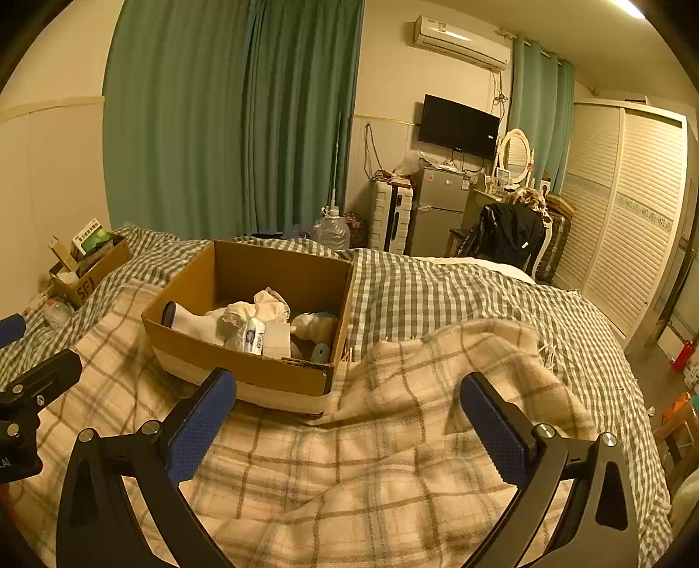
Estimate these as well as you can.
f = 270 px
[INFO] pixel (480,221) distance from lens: 1324 mm
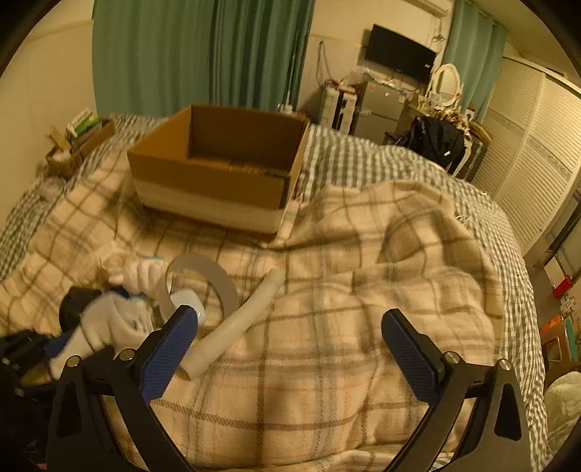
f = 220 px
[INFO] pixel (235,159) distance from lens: 402 mm
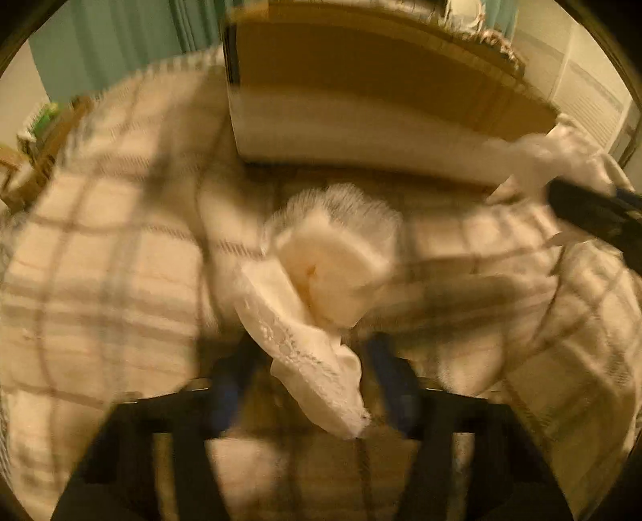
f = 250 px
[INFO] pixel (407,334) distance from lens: 119 mm
